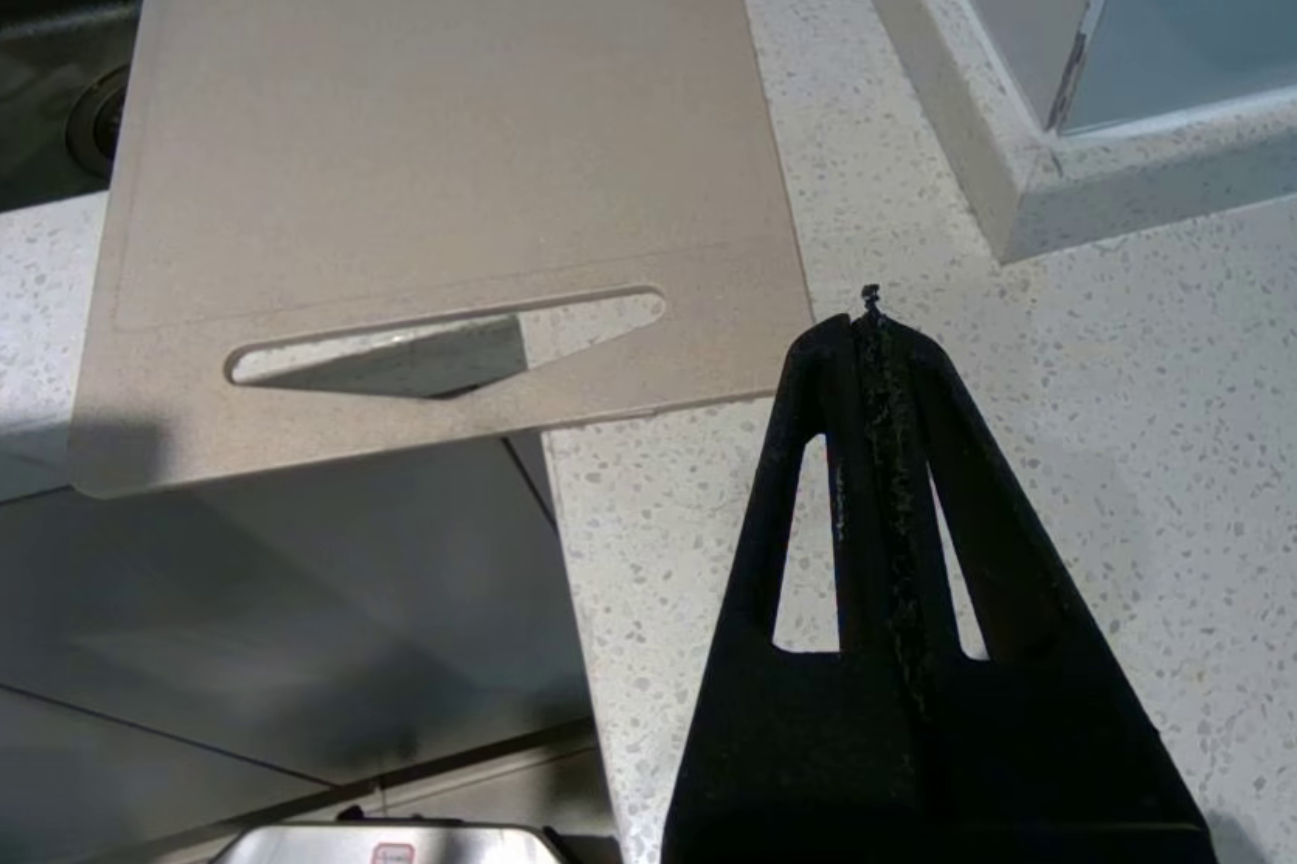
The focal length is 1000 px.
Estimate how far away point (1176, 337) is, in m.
0.343
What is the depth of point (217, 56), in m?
0.435
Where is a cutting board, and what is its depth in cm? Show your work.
Position in the image: (450, 123)
Edge pixels: (117, 164), (757, 65)
Apparent span = √((757 - 117)² + (164 - 65)²) = 648 px
Actual span ≈ 26.7 cm
Depth = focal length × actual span / apparent span = 1000 × 26.7 / 648 = 41.2 cm
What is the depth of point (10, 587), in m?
0.429
